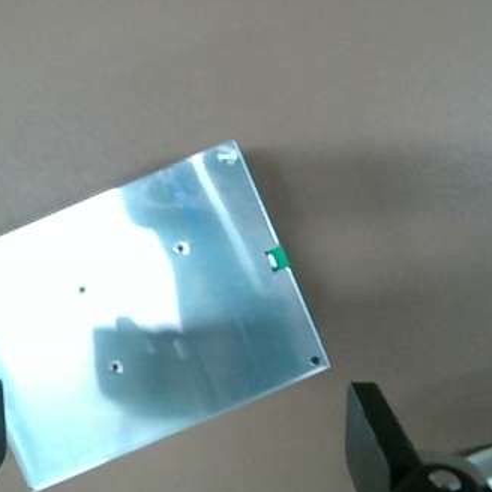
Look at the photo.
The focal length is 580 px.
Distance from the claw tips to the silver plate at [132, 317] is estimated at 7 cm.
